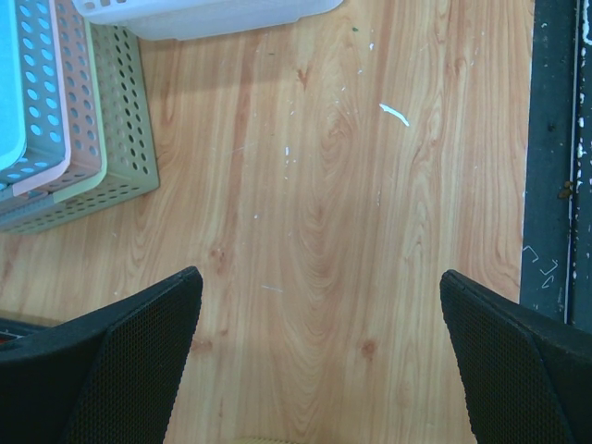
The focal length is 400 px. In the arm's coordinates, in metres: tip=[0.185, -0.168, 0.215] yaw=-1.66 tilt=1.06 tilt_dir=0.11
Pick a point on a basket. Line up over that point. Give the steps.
Basket: pixel (128, 178)
Going straight down, the gripper lands at: (401, 283)
Gap right in the image ≈ -0.249 m
Gap up in the image ≈ 0.095 m
Image right, in the arm's axes = (cos(yaw), sin(yaw)) = (cos(-1.66), sin(-1.66)) = (-0.089, -0.996)
Image up, in the arm's axes = (-sin(yaw), cos(yaw)) = (0.996, -0.089)
Move = gap right · image right + gap up · image up = -0.249 · (-0.089, -0.996) + 0.095 · (0.996, -0.089) = (0.117, 0.240) m
New position = tip + move = (0.185, -0.168) + (0.117, 0.240) = (0.302, 0.072) m
Distance to move = √(0.117² + 0.240²) = 0.267 m
Lined up already (within 0.02 m)? 0.267 ≥ 0.02, so no
